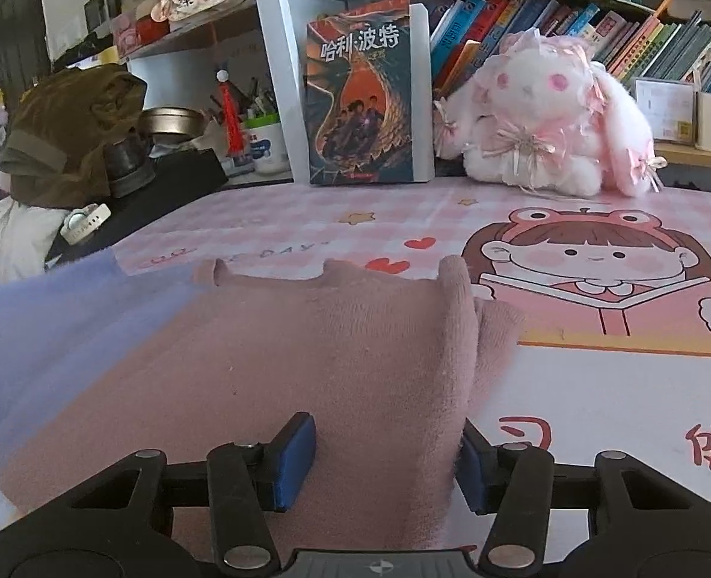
Tell me the distance between the camera and the surface at x=578, y=77.

approx. 365 mm

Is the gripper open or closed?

It is open.

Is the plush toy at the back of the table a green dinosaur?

No, it is a white and pink bunny with long ears.

Which one's nearer, the surface at x=236, y=138 or the surface at x=385, y=47?

the surface at x=385, y=47

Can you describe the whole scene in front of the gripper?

A dusty pink piece of fabric lies on a table with a pink and white cartoon-patterned cover, next to some lavender fabric on the left. Behind it are an upright book with a Chinese title, a fluffy white and pink bunny plush, and shelves with more books. Various items, including dark brown fabric and a container of pens, are on the left.

Roughly how much farther back than the pink checked table mat at x=664, y=376 is the point at x=694, y=154?

approx. 226 mm

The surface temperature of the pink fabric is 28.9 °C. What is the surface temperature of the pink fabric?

The surface temperature of the pink fabric is 28.9 °C.

